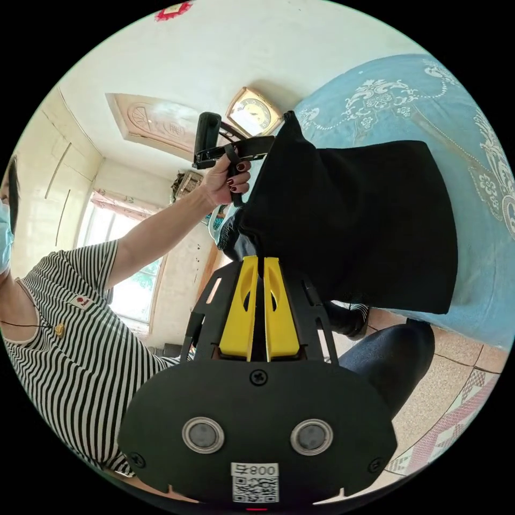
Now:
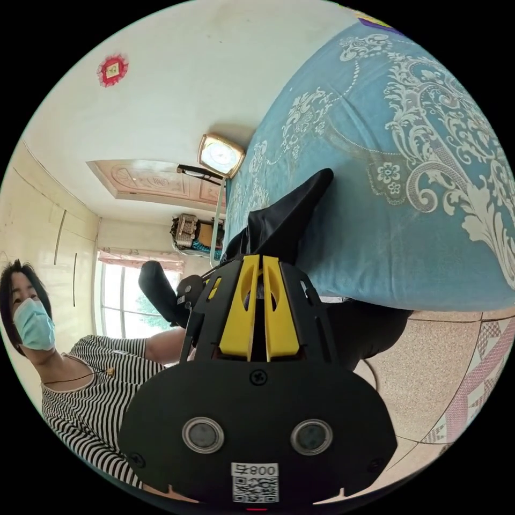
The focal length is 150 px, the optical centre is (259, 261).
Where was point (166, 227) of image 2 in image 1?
[168, 181]
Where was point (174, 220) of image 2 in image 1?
[179, 175]
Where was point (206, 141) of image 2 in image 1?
[243, 95]
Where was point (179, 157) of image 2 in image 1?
[207, 106]
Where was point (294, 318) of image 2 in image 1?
on the gripper
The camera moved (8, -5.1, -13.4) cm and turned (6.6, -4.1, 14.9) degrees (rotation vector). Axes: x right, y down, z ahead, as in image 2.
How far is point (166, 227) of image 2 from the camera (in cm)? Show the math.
Same point in image 1: (168, 181)
Lens distortion: too large to triangulate
Estimated depth ≈ 278.7 cm
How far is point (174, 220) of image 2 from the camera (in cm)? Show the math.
Same point in image 1: (179, 175)
Lens distortion: too large to triangulate
Estimated depth ≈ 231.4 cm
